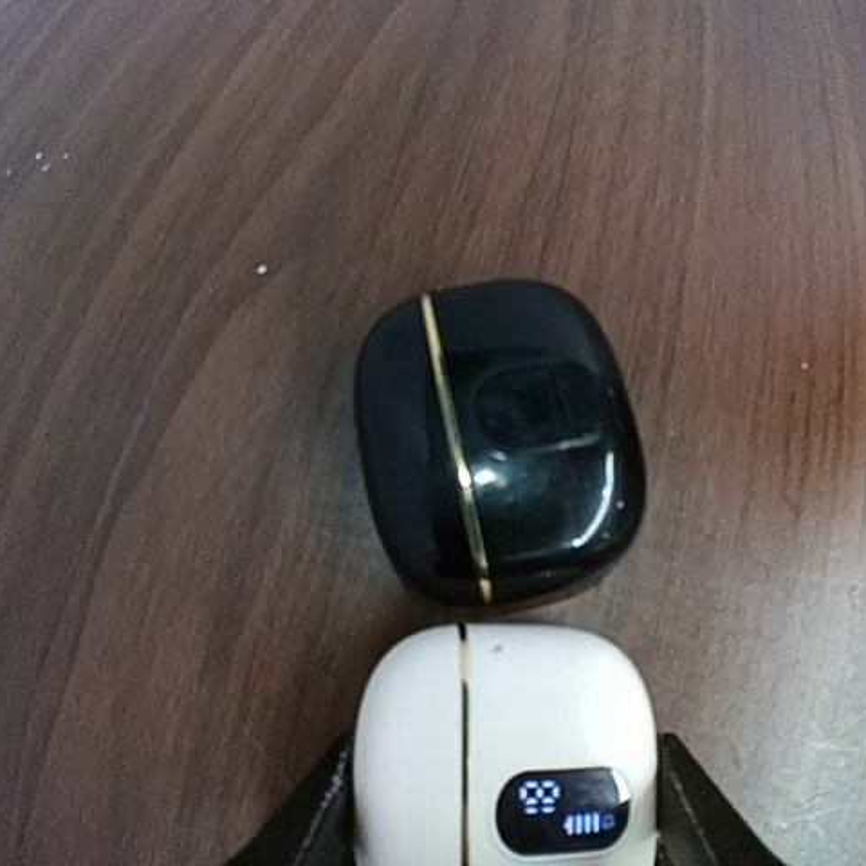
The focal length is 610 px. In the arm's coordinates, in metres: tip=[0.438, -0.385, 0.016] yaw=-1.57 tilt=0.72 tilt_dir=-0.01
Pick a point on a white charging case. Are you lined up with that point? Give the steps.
White charging case: pixel (506, 738)
Where the gripper would land if lowered vertically: (505, 765)
Gap right in the picture ≈ 0.000 m
Gap up in the picture ≈ 0.009 m
Picture right, in the arm's axes = (cos(yaw), sin(yaw)) = (cos(-1.57), sin(-1.57)) = (0.001, -1.000)
Picture up, in the arm's axes = (-sin(yaw), cos(yaw)) = (1.000, 0.001)
Move = gap right · picture right + gap up · picture up = 0.000 · (0.001, -1.000) + 0.009 · (1.000, 0.001) = (0.009, 0.000) m
Goal = tip + move = (0.438, -0.385) + (0.009, 0.000) = (0.447, -0.385) m
Distance to move = √(0.009² + 0.000²) = 0.009 m
Lined up (within 0.02 m)? 0.009 < 0.02, so yes
